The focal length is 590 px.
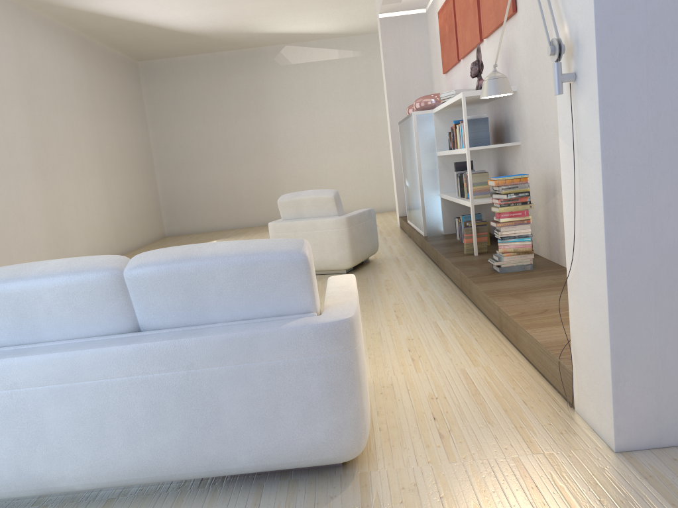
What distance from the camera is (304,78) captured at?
11.9 m

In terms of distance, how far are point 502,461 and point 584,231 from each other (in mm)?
852

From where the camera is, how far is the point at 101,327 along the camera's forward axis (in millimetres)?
2075

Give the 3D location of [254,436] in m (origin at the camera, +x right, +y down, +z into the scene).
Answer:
(-0.29, 0.62, 2.00)

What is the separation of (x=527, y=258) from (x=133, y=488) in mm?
3119

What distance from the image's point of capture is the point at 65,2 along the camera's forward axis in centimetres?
771

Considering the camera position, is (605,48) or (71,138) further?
(71,138)

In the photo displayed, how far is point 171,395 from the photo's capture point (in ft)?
6.49

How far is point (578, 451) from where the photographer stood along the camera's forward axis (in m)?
2.05

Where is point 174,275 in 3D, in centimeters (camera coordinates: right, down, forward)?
(-56, 7, 199)

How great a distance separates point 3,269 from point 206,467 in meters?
0.99

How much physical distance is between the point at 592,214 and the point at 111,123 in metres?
9.65

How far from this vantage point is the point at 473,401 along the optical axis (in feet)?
8.38

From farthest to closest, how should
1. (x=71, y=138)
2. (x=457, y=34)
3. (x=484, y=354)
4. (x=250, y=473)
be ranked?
1. (x=71, y=138)
2. (x=457, y=34)
3. (x=484, y=354)
4. (x=250, y=473)

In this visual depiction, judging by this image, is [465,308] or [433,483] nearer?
[433,483]

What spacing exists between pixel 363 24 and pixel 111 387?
1013 centimetres

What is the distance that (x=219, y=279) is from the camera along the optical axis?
2.00m

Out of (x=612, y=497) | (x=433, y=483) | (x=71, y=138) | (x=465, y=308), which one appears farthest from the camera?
(x=71, y=138)

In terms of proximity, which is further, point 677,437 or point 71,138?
point 71,138

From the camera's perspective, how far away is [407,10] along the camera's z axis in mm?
8802

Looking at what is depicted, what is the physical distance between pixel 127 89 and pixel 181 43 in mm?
1380

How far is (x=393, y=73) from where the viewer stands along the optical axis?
29.4 ft

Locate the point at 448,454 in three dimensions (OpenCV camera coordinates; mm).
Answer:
(396, 728, 2130)
